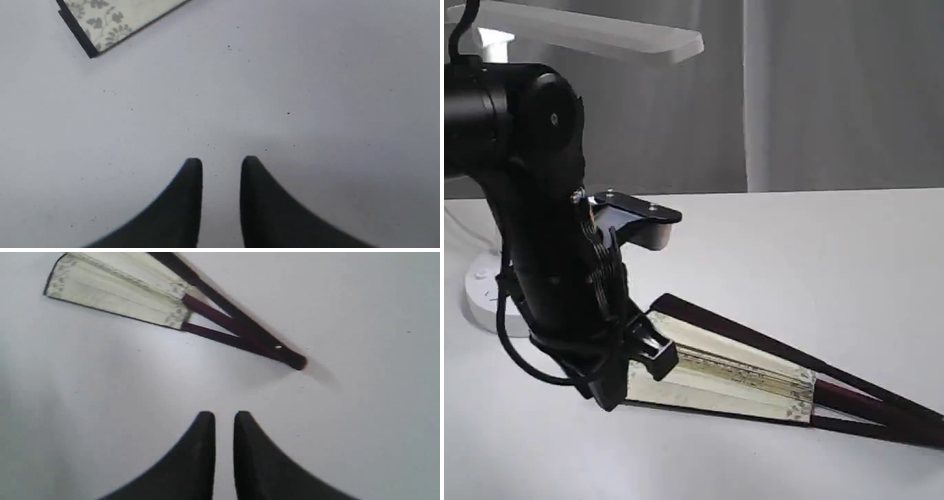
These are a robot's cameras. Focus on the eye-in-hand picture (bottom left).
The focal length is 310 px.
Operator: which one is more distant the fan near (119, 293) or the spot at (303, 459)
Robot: the fan near (119, 293)
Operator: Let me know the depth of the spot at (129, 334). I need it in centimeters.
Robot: 35.2 centimeters
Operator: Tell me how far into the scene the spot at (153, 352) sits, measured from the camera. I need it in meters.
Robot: 0.341 meters
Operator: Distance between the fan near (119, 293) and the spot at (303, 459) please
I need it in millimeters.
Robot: 264 millimeters
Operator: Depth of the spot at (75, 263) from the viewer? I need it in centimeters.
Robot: 38.9 centimeters
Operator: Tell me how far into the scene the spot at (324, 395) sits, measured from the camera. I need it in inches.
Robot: 11.2 inches
